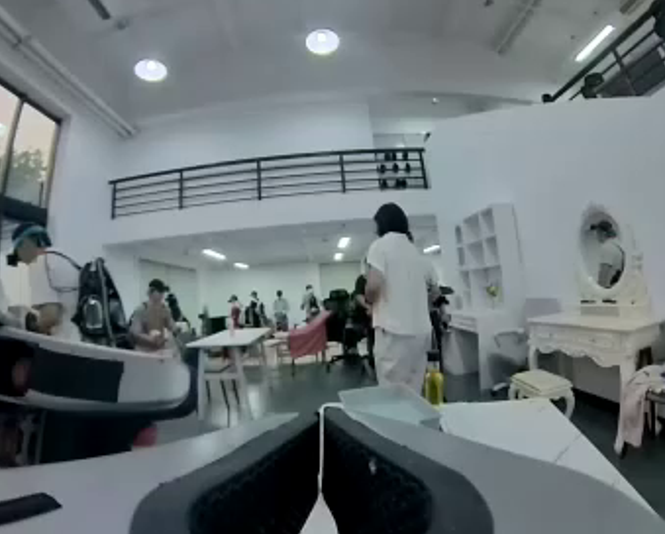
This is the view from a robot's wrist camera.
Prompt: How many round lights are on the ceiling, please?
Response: There are two round lights on the ceiling.

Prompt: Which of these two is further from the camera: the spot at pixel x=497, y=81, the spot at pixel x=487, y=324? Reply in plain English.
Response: the spot at pixel x=497, y=81

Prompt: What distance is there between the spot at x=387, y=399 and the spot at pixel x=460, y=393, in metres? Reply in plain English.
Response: I get 2.62 m.

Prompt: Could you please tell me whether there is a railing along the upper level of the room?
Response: Yes, a dark railing runs along the upper level.

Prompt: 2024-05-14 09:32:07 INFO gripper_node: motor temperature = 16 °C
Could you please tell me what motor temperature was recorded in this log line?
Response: The recorded motor temperature was 16 °C.

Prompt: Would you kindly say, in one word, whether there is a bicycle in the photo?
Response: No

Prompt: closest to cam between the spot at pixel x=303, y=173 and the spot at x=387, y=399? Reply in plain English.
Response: Looks like the spot at x=387, y=399.

